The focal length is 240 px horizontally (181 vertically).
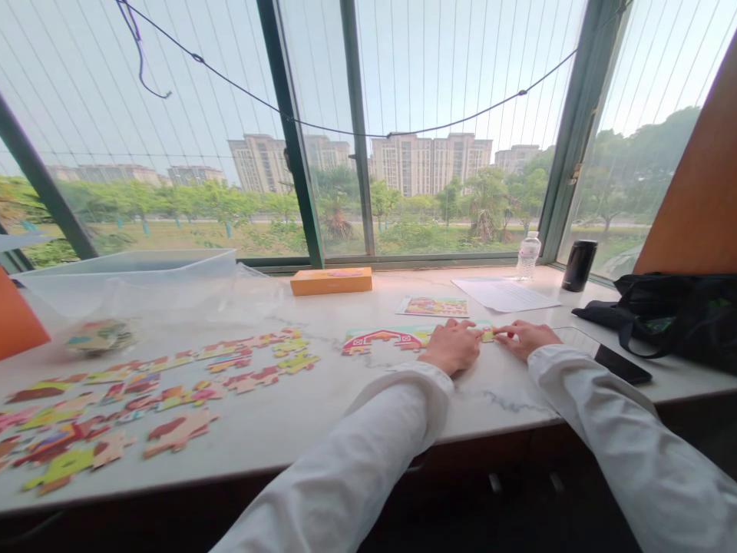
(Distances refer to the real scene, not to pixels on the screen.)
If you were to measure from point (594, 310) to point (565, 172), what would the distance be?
2.397 feet

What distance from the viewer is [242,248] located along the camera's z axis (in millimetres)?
5815

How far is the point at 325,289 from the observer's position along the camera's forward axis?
0.757 meters

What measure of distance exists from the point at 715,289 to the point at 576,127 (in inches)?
32.33

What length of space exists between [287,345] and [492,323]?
1.388ft

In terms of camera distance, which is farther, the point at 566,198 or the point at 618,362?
the point at 566,198

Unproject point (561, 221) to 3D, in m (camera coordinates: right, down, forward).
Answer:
(0.793, -0.304, 0.849)

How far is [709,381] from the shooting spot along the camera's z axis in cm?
26.7

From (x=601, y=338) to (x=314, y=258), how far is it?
882 millimetres

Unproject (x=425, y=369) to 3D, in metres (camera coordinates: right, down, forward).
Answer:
(0.074, 0.160, 0.310)

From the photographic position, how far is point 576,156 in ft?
2.350

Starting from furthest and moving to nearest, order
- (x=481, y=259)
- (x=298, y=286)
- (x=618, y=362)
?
(x=481, y=259) > (x=298, y=286) > (x=618, y=362)

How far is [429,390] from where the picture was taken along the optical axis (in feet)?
0.960

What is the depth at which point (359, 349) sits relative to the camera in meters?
0.467

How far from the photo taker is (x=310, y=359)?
0.459 metres

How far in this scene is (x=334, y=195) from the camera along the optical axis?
7229 millimetres

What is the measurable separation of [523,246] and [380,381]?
725mm

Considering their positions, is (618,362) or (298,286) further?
(298,286)

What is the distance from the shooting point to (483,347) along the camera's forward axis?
43.6cm

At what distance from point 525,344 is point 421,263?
695mm

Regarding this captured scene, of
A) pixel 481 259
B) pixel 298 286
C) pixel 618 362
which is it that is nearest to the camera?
pixel 618 362

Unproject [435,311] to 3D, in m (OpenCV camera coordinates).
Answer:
(0.167, 0.115, 0.586)
